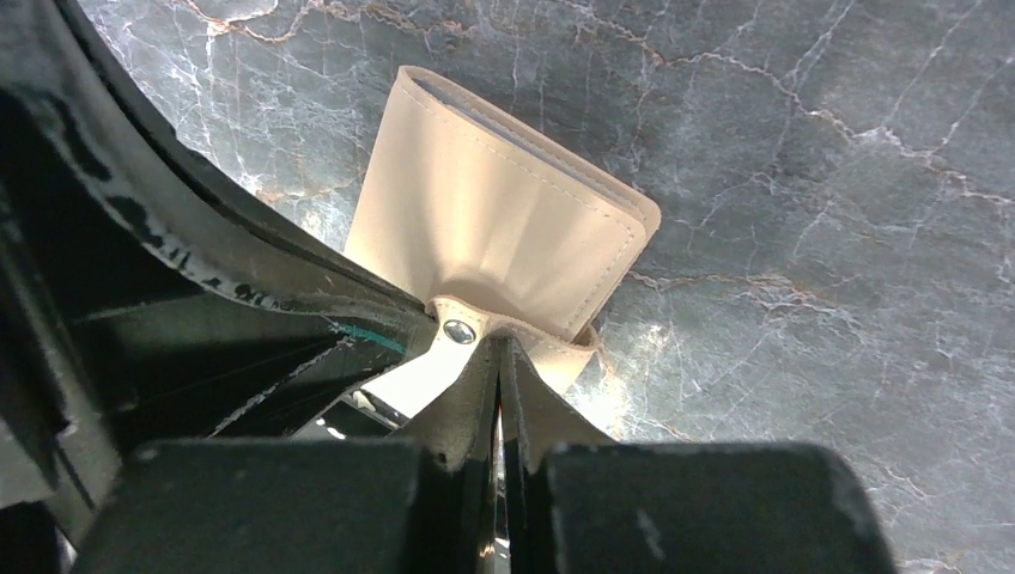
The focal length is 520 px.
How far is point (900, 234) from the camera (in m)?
0.114
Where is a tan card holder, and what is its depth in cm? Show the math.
Position in the image: (498, 226)
Edge pixels: (372, 156), (607, 297)
Size in the image = √((607 − 372)² + (297 − 156)²) = 274 px
Physical size ≈ 7.5 cm
Depth = focal length × physical size / size in the image = 520 × 7.5 / 274 = 14.2 cm
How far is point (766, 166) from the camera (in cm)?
11.9
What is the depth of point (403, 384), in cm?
18.9
